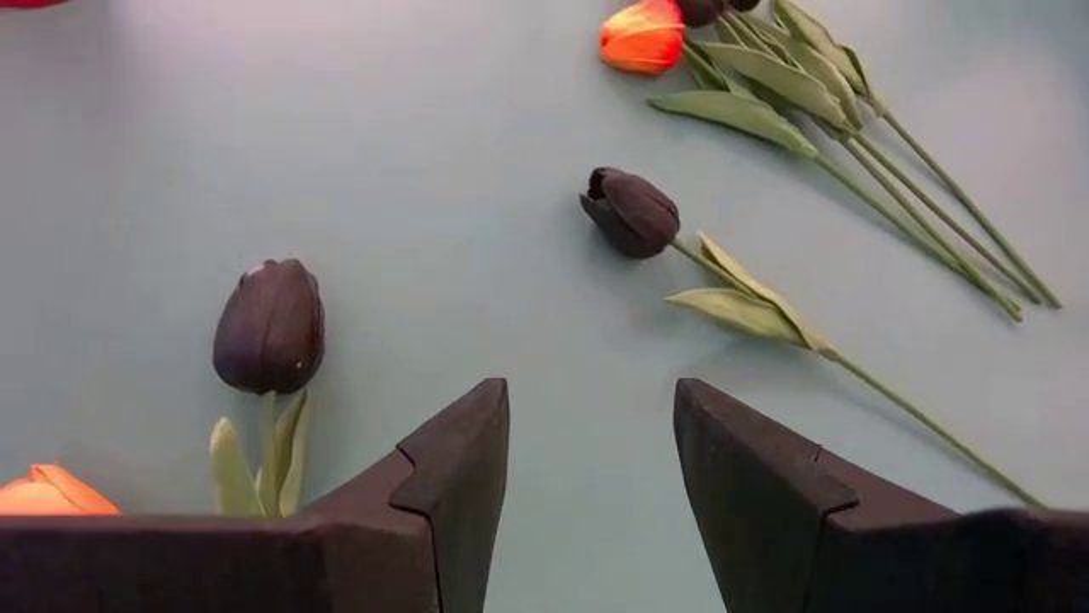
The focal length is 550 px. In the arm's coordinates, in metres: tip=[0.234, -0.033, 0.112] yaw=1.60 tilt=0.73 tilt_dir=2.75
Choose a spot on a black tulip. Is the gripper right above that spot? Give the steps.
Black tulip: pixel (269, 332)
Going straight down, the gripper lands at: (470, 446)
Offset right in the picture ≈ -0.074 m
Offset up in the picture ≈ 0.033 m
Picture right, in the arm's axes = (cos(yaw), sin(yaw)) = (cos(1.60), sin(1.60)) = (-0.029, 1.000)
Picture up, in the arm's axes = (-sin(yaw), cos(yaw)) = (-1.000, -0.029)
Move = offset right × picture right + offset up × picture up = -0.074 × (-0.029, 1.000) + 0.033 × (-1.000, -0.029) = (-0.031, -0.075) m
New position = tip + move = (0.234, -0.033) + (-0.031, -0.075) = (0.203, -0.108) m
Length of the move = √((-0.031)² + (-0.075)²) = 0.081 m
Lined up (within 0.02 m)? 0.081 ≥ 0.02, so no
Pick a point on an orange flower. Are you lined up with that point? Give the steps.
Orange flower: pixel (644, 28)
Going straight down, the gripper lands at: (470, 446)
Offset right in the picture ≈ 0.075 m
Offset up in the picture ≈ 0.205 m
Picture right, in the arm's axes = (cos(yaw), sin(yaw)) = (cos(1.60), sin(1.60)) = (-0.029, 1.000)
Picture up, in the arm's axes = (-sin(yaw), cos(yaw)) = (-1.000, -0.029)
Move = offset right × picture right + offset up × picture up = 0.075 × (-0.029, 1.000) + 0.205 × (-1.000, -0.029) = (-0.207, 0.069) m
New position = tip + move = (0.234, -0.033) + (-0.207, 0.069) = (0.027, 0.036) m
Length of the move = √((-0.207)² + 0.069²) = 0.218 m
Lined up (within 0.02 m)? 0.218 ≥ 0.02, so no
